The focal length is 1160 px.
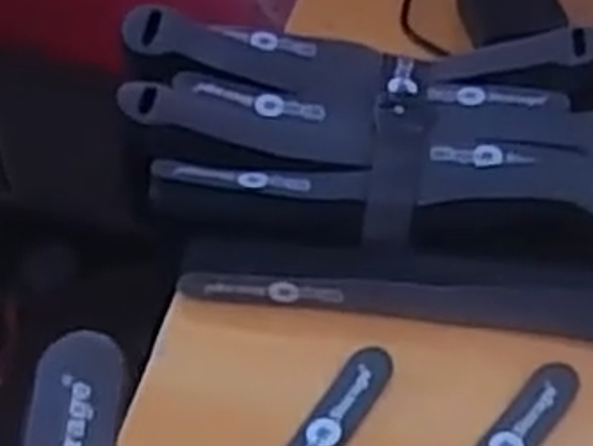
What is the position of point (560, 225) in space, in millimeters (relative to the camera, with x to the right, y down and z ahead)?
(109, 1, 476)

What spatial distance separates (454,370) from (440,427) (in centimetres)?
2.7

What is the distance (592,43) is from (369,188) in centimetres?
13.2

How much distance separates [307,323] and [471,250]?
0.246 feet

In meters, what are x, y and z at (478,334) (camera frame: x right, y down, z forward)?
(0.075, 0.046, 0.478)

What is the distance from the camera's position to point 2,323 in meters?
1.099

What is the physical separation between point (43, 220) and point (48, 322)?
0.378ft

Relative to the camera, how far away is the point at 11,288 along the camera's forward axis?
3.633ft

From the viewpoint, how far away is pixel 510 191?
0.481 meters

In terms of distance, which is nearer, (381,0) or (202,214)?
(202,214)

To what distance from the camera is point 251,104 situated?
20.96 inches

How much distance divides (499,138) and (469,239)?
5.6cm

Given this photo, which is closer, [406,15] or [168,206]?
[168,206]

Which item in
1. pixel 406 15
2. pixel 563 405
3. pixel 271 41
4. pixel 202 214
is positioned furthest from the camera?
pixel 406 15

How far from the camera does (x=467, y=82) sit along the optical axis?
54.3 cm

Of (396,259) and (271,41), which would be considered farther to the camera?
(271,41)

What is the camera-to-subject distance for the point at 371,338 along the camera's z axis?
0.480m

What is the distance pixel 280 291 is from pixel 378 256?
0.044 meters

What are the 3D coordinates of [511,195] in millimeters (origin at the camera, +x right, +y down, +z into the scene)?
(90, -12, 480)

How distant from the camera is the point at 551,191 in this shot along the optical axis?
476 mm

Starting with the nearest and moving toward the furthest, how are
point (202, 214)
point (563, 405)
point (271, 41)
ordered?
point (563, 405)
point (202, 214)
point (271, 41)

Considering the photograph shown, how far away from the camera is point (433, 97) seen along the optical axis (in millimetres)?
536

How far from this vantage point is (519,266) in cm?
47.9
